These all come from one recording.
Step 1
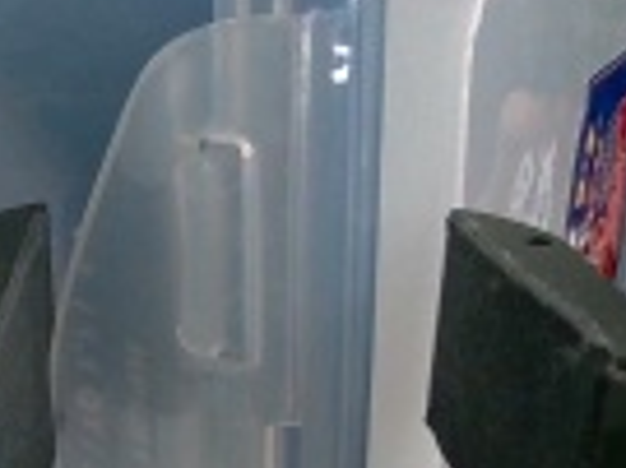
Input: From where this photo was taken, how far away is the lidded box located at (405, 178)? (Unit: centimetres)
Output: 14.1 centimeters.
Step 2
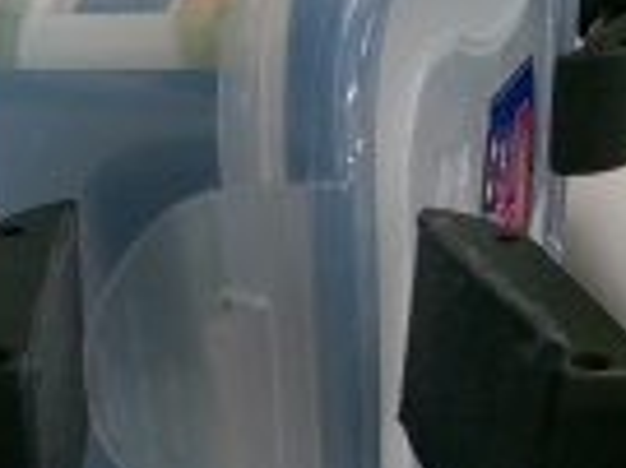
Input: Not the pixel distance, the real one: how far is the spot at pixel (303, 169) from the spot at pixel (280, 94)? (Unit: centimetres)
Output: 0.8 centimeters.
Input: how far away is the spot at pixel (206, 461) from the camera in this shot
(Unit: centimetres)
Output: 12.1 centimeters.
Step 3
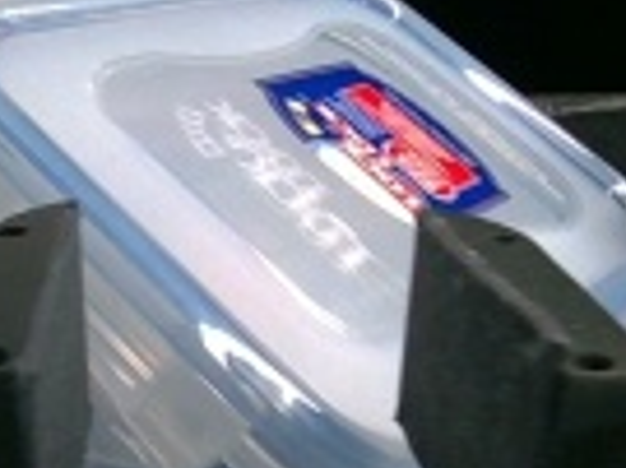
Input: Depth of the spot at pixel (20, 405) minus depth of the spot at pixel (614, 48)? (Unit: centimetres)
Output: -123.8 centimeters.
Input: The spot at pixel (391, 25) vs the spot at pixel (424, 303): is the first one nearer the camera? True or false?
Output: False.
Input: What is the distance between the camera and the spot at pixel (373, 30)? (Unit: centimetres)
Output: 21.8 centimeters.
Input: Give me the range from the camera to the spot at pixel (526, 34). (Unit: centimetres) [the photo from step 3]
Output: 137.2 centimeters.
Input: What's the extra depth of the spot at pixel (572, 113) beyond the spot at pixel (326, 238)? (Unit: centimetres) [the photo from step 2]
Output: 7.7 centimeters.
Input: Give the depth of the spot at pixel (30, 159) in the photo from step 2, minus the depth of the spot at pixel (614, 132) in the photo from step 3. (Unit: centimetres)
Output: -10.5 centimeters.
